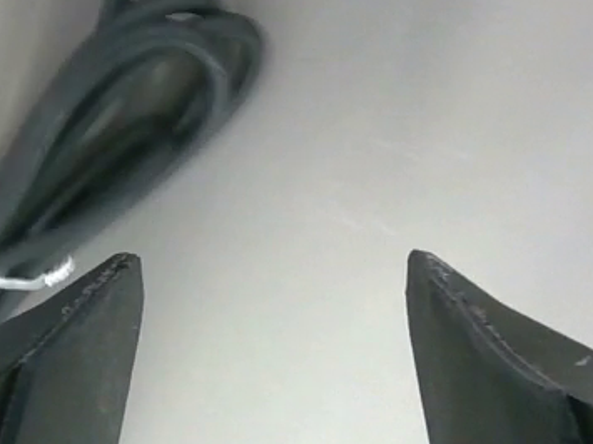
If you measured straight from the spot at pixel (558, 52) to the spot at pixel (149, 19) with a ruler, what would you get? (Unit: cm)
My estimate is 12.4 centimetres.
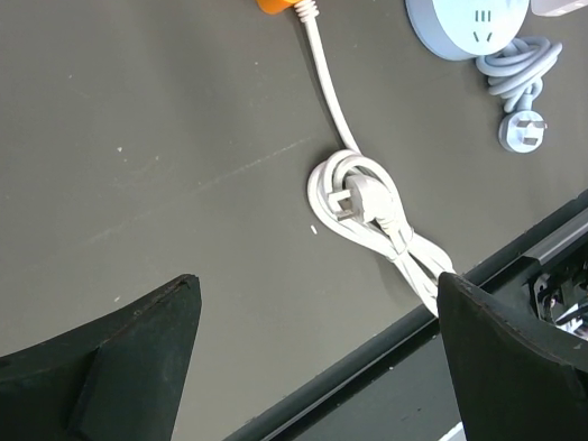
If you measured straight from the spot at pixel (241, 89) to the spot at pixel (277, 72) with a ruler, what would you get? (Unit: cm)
My estimate is 2.8 centimetres.
